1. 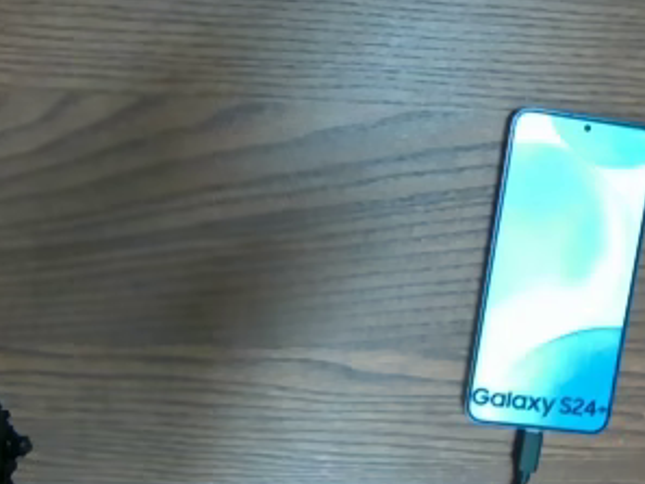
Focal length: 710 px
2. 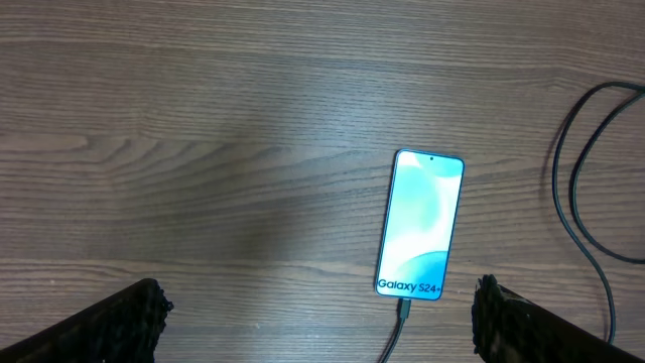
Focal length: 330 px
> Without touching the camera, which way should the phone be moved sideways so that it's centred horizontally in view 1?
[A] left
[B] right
[A]
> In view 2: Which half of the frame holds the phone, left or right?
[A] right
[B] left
[A]
